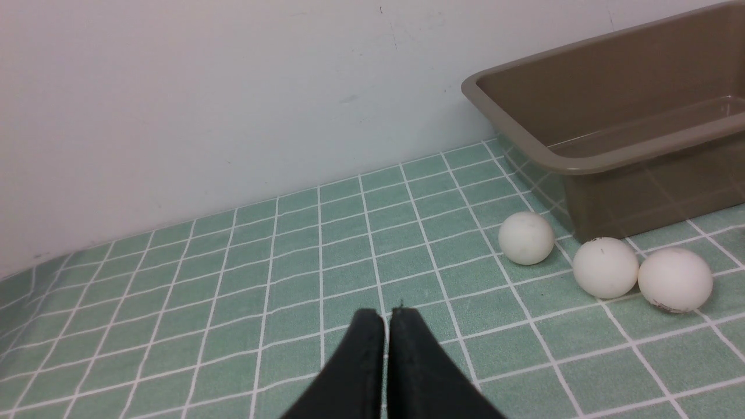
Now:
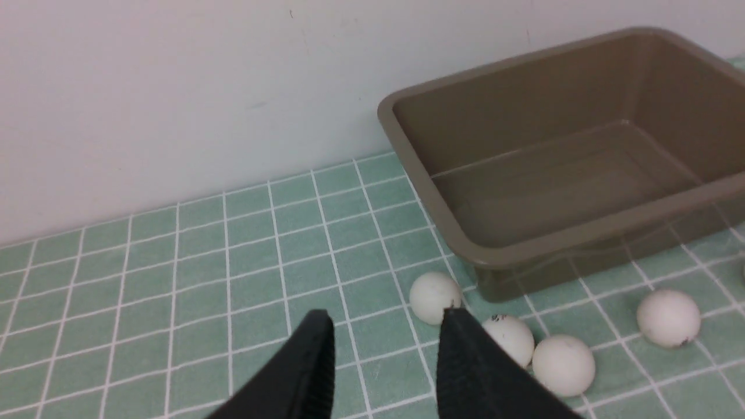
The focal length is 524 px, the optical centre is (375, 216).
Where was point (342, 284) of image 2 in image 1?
[429, 242]
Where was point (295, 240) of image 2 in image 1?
[384, 214]
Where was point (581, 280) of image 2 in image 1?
[689, 221]
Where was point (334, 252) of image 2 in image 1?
[421, 220]
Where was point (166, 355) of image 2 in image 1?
[263, 303]
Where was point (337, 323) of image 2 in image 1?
[425, 272]
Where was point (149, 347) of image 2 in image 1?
[247, 298]
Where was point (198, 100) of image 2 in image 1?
[297, 94]
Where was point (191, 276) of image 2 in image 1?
[287, 246]
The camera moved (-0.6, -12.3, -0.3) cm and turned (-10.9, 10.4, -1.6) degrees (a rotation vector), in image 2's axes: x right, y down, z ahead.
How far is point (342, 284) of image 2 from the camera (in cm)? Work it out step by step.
In image 1: (429, 242)
Lens distortion: small
Corrected for the turn = (429, 242) rotated by (10.9, -10.4, 1.6) degrees = (334, 142)
Shift in y = 142 - 284 = -142 px
Pixels from centre = 142 - 216 = -74 px
Depth = (focal length × move down - pixels from centre × move ahead) / shift = (524 × (-12.3) - (-74) × (-0.3)) / (-142) = (-6445.2 - 22.2) / (-142) = -6467.4 / (-142) = 45.5 cm
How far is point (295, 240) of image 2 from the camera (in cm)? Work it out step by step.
In image 1: (384, 214)
Lens distortion: small
Corrected for the turn = (384, 214) rotated by (10.9, -10.4, 1.6) degrees = (289, 111)
Shift in y = 111 - 240 = -129 px
Pixels from centre = 111 - 216 = -105 px
Depth = (focal length × move down - pixels from centre × move ahead) / shift = (524 × (-12.3) - (-105) × (-0.3)) / (-129) = (-6445.2 - 31.5) / (-129) = -6476.7 / (-129) = 50.2 cm
